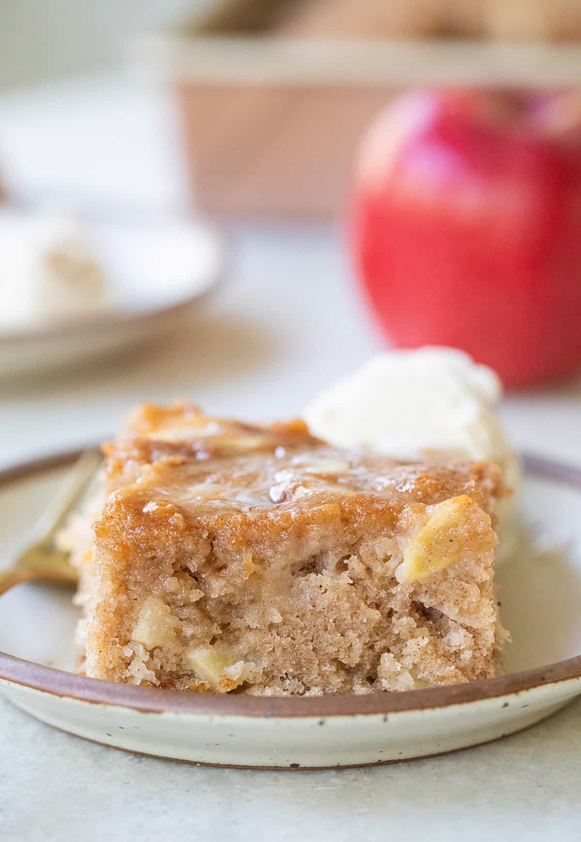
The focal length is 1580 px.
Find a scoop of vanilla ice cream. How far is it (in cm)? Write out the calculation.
Pixel: (421, 414)
Edges: (333, 385), (517, 458)
Size in pixels = √((517 − 333)² + (458 − 385)²) = 198 px
Physical size ≈ 4.2 cm
Distance = focal length × physical size / size in pixels = 1580 × 4.2 / 198 = 33.5 cm
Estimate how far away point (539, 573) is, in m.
0.312
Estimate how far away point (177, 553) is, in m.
0.269
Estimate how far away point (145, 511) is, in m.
0.270
